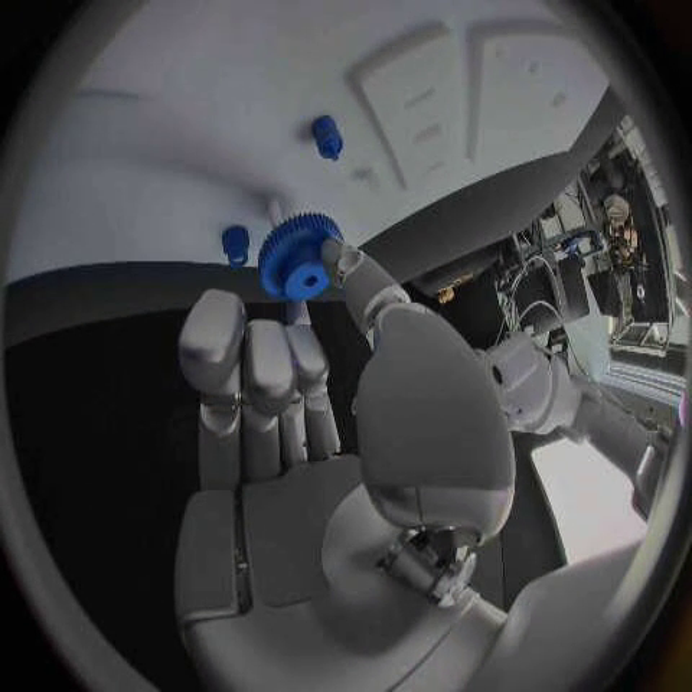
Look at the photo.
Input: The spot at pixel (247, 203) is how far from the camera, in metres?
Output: ~0.114 metres
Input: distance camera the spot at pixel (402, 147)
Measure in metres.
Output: ~0.103 metres
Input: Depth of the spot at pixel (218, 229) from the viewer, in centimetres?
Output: ~12.2 centimetres
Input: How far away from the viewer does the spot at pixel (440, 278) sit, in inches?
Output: ~47.5 inches
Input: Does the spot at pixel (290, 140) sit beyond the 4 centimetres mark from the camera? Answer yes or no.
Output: yes
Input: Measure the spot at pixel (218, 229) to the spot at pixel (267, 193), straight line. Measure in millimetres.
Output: ~46 millimetres
